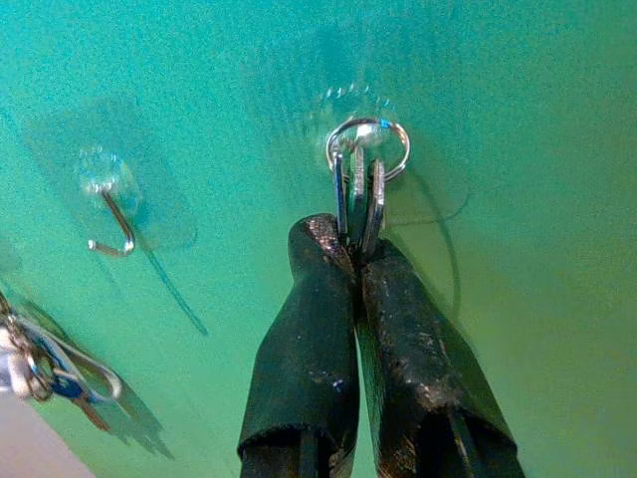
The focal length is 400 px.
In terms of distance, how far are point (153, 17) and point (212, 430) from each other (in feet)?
0.70

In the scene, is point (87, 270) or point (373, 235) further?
point (87, 270)

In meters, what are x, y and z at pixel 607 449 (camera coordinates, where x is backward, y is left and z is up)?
(-0.148, -0.110, -0.082)

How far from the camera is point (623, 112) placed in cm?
8.8

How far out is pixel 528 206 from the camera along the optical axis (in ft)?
0.34

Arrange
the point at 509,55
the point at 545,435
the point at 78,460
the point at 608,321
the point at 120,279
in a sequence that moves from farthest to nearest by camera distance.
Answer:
the point at 78,460, the point at 120,279, the point at 545,435, the point at 608,321, the point at 509,55

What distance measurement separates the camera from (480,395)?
6.1 centimetres

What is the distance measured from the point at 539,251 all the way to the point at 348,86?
70 mm

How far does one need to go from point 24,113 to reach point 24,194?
40 millimetres

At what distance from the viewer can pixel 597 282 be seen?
11.2cm

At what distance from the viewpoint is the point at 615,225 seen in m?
0.10

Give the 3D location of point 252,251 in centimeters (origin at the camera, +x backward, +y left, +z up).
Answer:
(-14.2, 2.3, -0.7)

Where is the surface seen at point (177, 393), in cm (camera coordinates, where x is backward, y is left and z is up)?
(-21.7, 7.7, -8.9)

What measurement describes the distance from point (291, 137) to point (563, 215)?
7.7 centimetres

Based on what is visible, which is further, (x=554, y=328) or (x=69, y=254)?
(x=69, y=254)

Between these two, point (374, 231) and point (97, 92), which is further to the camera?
point (97, 92)

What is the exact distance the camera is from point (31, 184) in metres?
0.16

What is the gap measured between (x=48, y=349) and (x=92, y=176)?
11.6 centimetres

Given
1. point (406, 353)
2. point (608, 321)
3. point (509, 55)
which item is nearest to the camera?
point (406, 353)

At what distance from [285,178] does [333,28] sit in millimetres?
44

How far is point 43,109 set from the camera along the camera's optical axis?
0.442ft

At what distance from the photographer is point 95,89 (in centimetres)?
12.5

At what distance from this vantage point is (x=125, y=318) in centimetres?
19.1
